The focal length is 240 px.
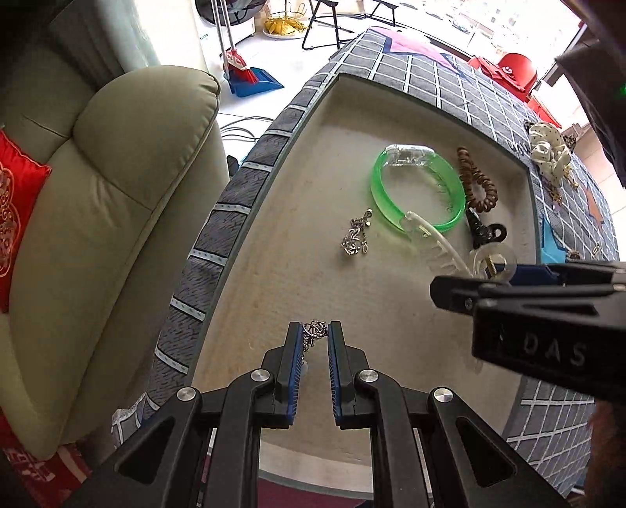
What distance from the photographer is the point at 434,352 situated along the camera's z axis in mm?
143

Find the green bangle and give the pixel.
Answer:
[414, 191]

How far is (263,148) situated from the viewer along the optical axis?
7.08 inches

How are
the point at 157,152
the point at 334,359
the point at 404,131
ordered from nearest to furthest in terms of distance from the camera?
the point at 334,359 < the point at 404,131 < the point at 157,152

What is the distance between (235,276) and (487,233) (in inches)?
7.04

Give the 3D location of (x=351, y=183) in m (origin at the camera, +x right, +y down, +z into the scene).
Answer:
(0.026, -0.061, 0.168)

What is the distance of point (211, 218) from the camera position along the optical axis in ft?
0.555

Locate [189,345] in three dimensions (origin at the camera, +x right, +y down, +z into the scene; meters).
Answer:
(-0.083, 0.052, 0.139)

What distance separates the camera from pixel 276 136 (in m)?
0.183

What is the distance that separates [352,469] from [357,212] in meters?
0.178

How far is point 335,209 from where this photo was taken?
0.530 feet

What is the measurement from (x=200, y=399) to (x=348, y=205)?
14.4 cm

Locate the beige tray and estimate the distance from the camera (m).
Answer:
(313, 164), 0.170 m

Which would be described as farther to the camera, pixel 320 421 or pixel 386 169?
pixel 386 169

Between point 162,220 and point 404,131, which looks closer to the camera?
point 404,131

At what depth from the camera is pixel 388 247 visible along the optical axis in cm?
15.7

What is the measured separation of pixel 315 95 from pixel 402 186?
0.131 m

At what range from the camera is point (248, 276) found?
0.465 ft

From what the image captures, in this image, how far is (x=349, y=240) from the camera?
0.506ft
